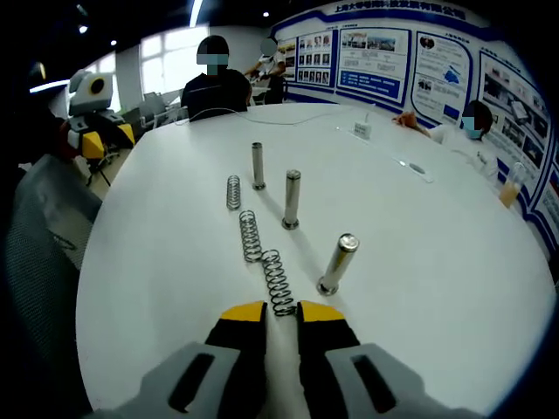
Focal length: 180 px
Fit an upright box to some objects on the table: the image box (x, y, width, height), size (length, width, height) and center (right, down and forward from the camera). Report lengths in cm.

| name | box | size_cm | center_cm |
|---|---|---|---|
| silver metal pin | [317, 233, 42, 63] | [1.5, 0.9, 5.9] | [3.6, 3.9, 11.0] |

